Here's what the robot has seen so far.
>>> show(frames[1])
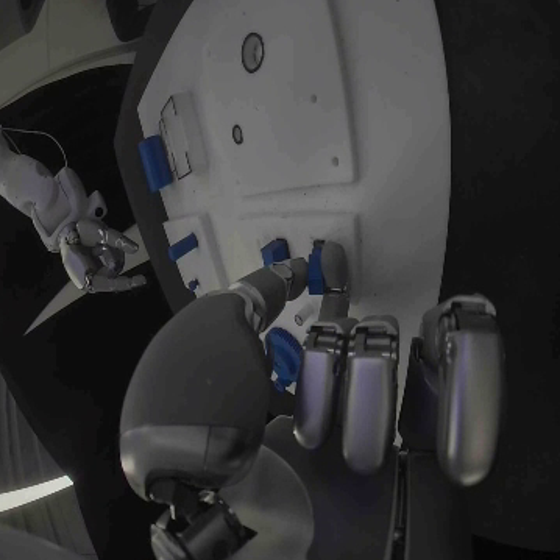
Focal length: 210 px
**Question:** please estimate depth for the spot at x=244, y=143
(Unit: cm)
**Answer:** 15 centimetres.

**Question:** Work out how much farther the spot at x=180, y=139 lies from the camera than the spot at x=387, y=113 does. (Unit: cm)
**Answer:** 10 centimetres.

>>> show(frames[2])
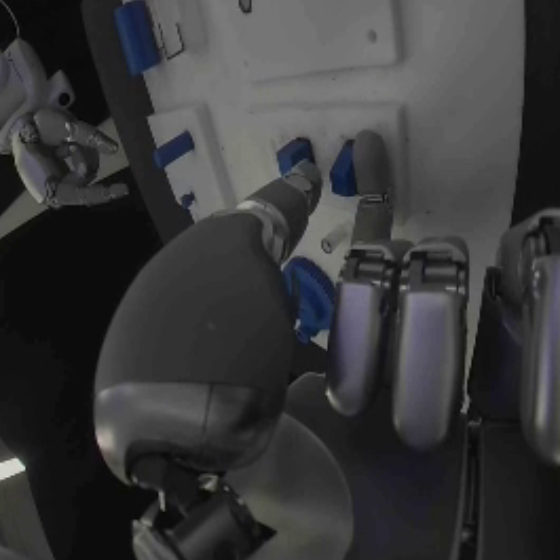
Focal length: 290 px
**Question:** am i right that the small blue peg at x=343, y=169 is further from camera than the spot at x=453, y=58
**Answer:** Yes.

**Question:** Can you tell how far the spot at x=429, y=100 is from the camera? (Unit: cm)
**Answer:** 10 centimetres.

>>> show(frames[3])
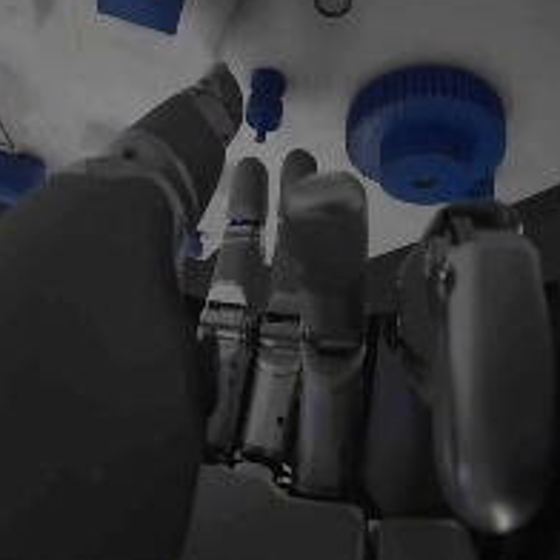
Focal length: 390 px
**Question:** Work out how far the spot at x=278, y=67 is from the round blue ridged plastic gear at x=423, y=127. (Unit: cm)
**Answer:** 6 centimetres.

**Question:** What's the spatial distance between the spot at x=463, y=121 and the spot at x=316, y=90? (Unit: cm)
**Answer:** 6 centimetres.

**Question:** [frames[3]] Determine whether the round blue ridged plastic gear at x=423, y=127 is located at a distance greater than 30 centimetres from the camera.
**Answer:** No.

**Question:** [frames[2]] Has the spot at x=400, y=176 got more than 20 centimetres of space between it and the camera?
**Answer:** No.

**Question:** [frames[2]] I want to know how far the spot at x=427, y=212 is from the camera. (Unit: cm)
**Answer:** 13 centimetres.

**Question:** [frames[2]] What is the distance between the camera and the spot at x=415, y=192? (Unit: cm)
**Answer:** 13 centimetres.

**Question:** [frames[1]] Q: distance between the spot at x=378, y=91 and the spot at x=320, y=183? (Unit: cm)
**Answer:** 5 centimetres.

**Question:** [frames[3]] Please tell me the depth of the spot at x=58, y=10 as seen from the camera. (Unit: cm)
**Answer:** 11 centimetres.

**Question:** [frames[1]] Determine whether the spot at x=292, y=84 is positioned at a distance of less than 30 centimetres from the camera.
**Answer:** Yes.

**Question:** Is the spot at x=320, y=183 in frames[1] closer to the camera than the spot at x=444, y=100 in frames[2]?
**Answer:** No.

